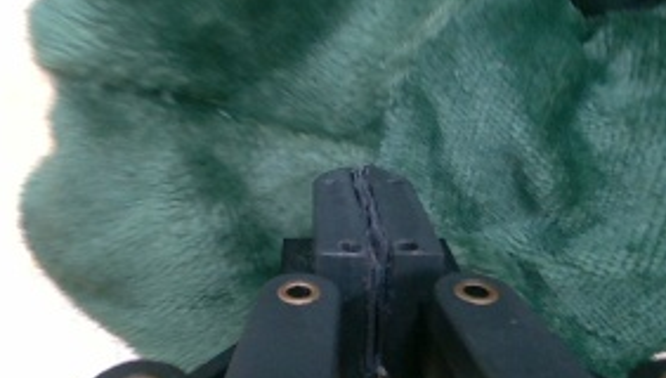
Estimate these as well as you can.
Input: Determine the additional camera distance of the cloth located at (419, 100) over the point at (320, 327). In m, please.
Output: ~0.067 meters
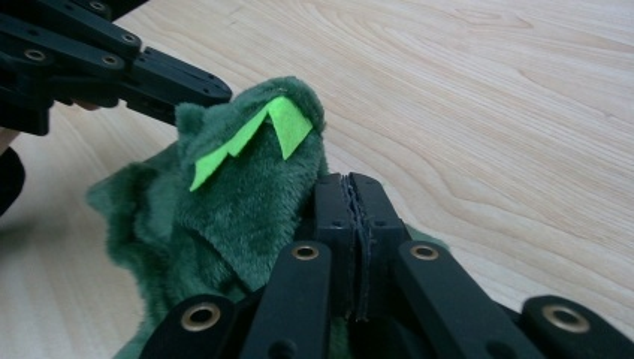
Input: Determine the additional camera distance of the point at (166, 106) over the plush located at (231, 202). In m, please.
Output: ~0.041 meters
